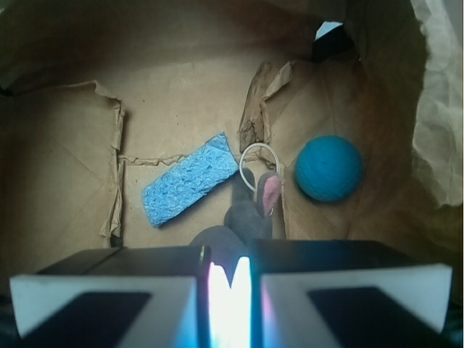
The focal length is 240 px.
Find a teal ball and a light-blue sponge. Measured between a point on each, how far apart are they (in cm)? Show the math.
Teal ball: pixel (328, 167), depth ~ 14.0 cm
Light-blue sponge: pixel (190, 188), depth ~ 15.3 cm
Difference in the image plane ~ 8.4 cm
Depth difference = 15.3 - 14.0 = 1.3 cm
Straight-line distance = sqrt(difference in the image plane**2 + depth difference**2) = sqrt(8.4**2 + 1.3**2) = 8.5 cm
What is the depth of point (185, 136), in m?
0.175
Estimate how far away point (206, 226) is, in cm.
16.4
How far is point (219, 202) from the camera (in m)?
0.167
